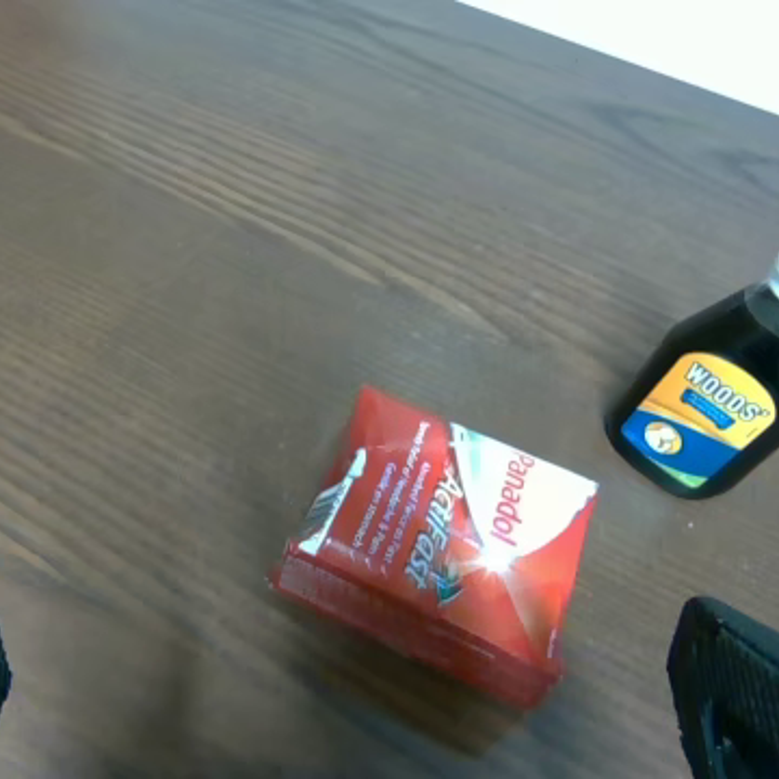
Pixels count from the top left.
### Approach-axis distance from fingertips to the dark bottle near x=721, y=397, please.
139 millimetres

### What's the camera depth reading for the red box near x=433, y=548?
203 millimetres

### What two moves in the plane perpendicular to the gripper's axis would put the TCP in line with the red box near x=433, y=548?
Right by 33 millimetres and down by 58 millimetres

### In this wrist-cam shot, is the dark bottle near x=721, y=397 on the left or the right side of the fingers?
Right

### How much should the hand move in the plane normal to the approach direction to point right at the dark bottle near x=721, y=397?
Right by 134 millimetres and down by 33 millimetres

